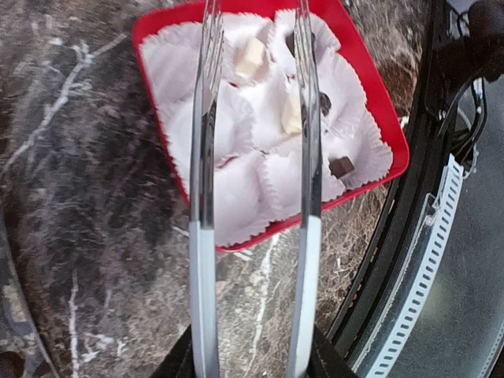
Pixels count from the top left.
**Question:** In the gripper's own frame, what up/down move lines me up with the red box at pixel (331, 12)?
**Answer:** The TCP, moving up or down in the gripper's own frame to center on the red box at pixel (331, 12), needs to go 15.6 centimetres up.

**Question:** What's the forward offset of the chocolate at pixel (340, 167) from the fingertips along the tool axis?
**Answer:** Moving straight along its axis, the tool tip reaches the level of the chocolate at pixel (340, 167) after 14.9 centimetres.

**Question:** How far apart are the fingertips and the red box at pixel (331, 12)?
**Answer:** From the fingertips, the distance to the red box at pixel (331, 12) comes to 26.3 centimetres.

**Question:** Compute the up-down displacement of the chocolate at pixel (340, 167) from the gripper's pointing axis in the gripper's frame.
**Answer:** In end-effector coordinates, the vertical delta from the gripper's pointing axis to the chocolate at pixel (340, 167) is 1.4 centimetres up.

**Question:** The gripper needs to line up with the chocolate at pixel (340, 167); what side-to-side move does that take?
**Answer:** In the left-right direction, the chocolate at pixel (340, 167) is displaced from the claw by 7.9 centimetres to the right.

